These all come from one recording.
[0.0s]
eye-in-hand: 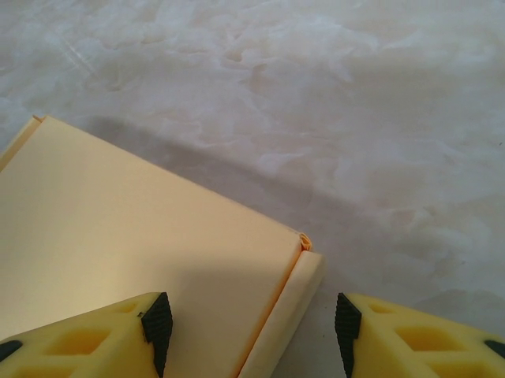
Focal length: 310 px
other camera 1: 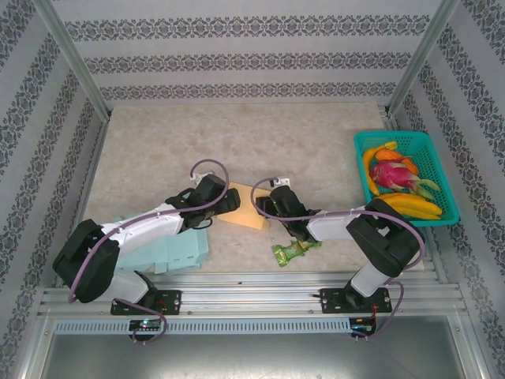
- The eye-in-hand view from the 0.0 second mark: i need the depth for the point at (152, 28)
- Roughly 230 mm.
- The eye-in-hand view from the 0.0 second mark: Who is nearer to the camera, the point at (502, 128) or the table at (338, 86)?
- The point at (502, 128) is in front.
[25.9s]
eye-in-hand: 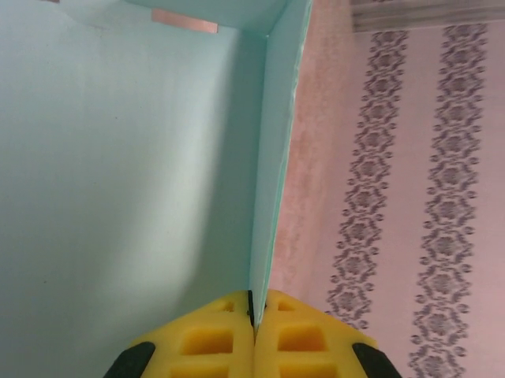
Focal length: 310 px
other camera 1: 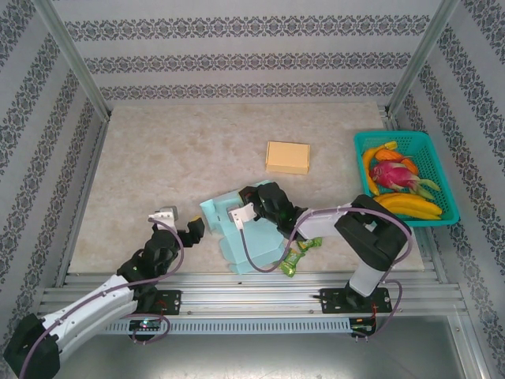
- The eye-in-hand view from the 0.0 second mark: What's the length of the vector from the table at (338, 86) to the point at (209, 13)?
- 117 mm
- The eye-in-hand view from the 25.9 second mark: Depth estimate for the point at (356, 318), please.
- The camera is 499 mm from the point at (356, 318).
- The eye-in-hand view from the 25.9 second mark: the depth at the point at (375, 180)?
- Depth: 559 mm.
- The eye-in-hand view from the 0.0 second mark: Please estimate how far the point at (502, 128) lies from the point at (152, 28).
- My estimate is 228 mm.
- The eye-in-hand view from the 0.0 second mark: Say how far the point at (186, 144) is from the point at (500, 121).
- Around 151 mm.
